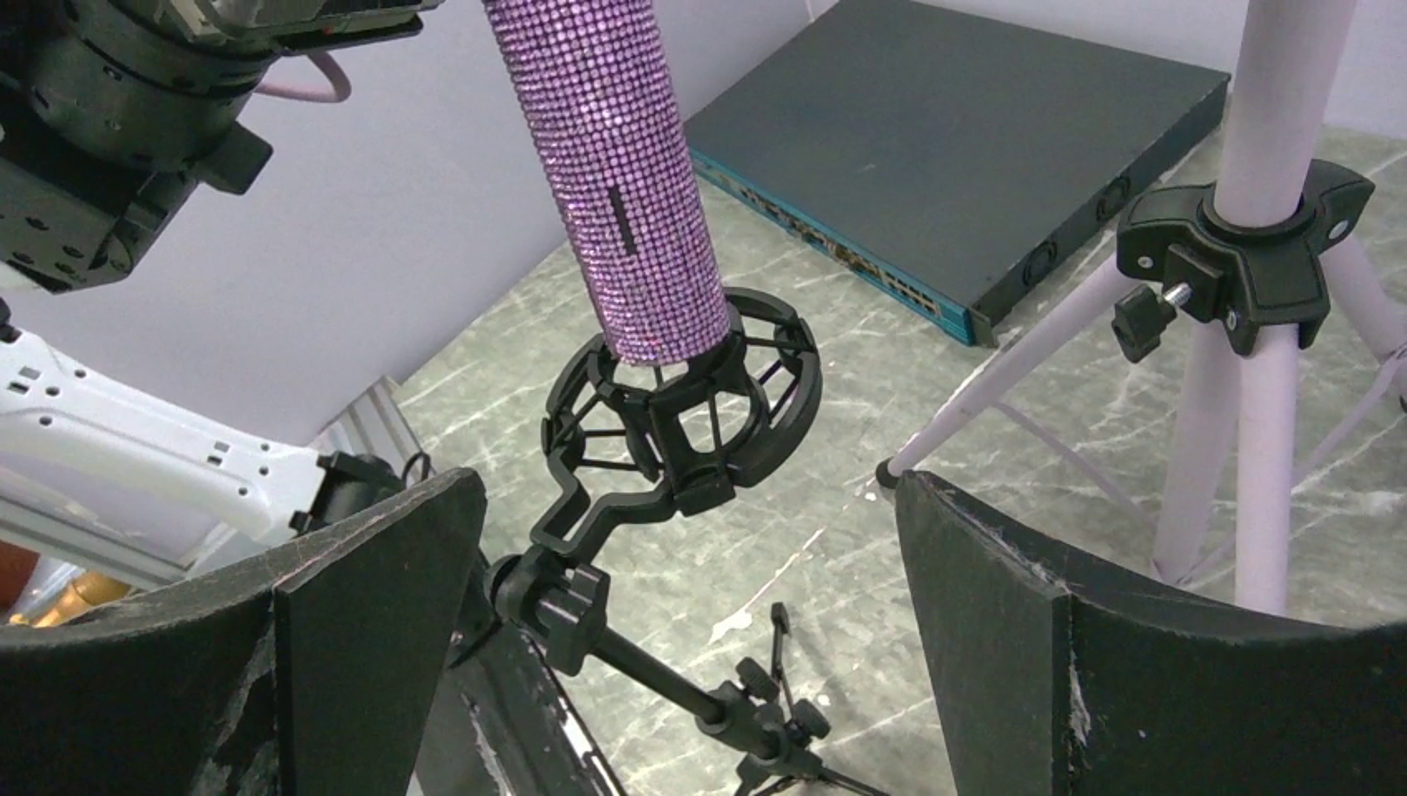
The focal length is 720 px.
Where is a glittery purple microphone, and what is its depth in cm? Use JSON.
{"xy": [583, 53], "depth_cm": 16.0}
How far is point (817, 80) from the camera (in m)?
0.763
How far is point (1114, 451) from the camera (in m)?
0.466
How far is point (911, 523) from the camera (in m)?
0.139
